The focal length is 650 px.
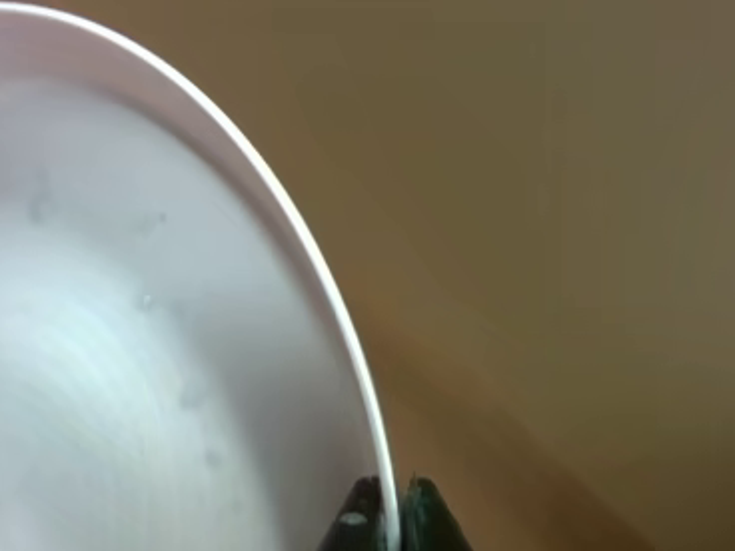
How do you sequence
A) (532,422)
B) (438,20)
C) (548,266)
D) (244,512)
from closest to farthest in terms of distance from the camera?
(244,512), (438,20), (548,266), (532,422)

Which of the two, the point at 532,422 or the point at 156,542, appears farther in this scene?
the point at 532,422

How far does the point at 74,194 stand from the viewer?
0.112 m

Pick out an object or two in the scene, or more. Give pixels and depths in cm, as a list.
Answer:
- white plate (62, 352): 11.8 cm

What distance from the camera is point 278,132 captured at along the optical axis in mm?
588

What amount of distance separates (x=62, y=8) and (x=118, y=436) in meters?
0.552

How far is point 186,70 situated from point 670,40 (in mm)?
397

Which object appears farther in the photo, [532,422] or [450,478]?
[532,422]

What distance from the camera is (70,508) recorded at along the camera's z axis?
0.404 ft

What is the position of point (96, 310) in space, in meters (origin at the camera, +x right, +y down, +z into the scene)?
(-0.047, 0.006, 0.115)

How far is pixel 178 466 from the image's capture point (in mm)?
114

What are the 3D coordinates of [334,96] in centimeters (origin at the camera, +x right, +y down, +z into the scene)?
(-2.8, -15.4, 55.7)

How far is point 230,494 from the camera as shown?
0.111 meters

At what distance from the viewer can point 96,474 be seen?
0.120 meters

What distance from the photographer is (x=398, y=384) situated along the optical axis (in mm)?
638

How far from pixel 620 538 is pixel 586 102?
1.894 ft

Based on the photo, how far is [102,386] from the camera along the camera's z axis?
11.7 centimetres

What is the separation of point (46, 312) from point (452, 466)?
558 mm
